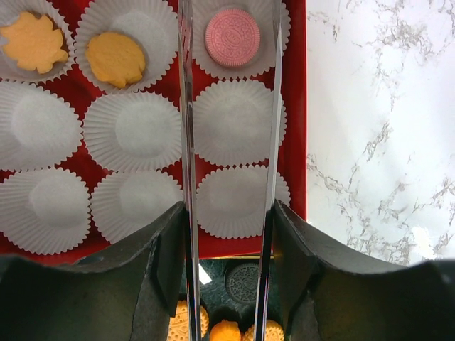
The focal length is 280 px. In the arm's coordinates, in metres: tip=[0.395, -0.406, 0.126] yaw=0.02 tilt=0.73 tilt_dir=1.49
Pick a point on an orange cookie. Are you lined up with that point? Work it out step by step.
Orange cookie: at (33, 44)
Spot straight below the gripper: (220, 179)
Gap right in the image ~ -0.136 m
Gap up in the image ~ 0.104 m
Image right, in the arm's axes = (cos(yaw), sin(yaw)) = (cos(0.02), sin(0.02)) = (1.000, 0.020)
Image up, in the arm's axes = (-sin(yaw), cos(yaw)) = (-0.020, 1.000)
Move = gap right * image right + gap up * image up = -0.136 * (1.000, 0.020) + 0.104 * (-0.020, 1.000) = (-0.138, 0.101) m
Goal = tip + move = (0.395, -0.406) + (-0.138, 0.101) = (0.257, -0.305) m
Distance to move = sqrt((-0.138)**2 + 0.101**2) = 0.171 m
Lined up (within 0.02 m)? 0.171 >= 0.02, so no
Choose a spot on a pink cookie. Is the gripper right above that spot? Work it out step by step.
Pink cookie: at (232, 35)
Spot straight below the gripper: (220, 179)
Gap right in the image ~ 0.011 m
Gap up in the image ~ 0.114 m
Image right, in the arm's axes = (cos(yaw), sin(yaw)) = (cos(0.02), sin(0.02)) = (1.000, 0.020)
Image up, in the arm's axes = (-sin(yaw), cos(yaw)) = (-0.020, 1.000)
Move = gap right * image right + gap up * image up = 0.011 * (1.000, 0.020) + 0.114 * (-0.020, 1.000) = (0.009, 0.114) m
Goal = tip + move = (0.395, -0.406) + (0.009, 0.114) = (0.404, -0.292) m
Distance to move = sqrt(0.009**2 + 0.114**2) = 0.114 m
Lined up (within 0.02 m)? 0.114 >= 0.02, so no
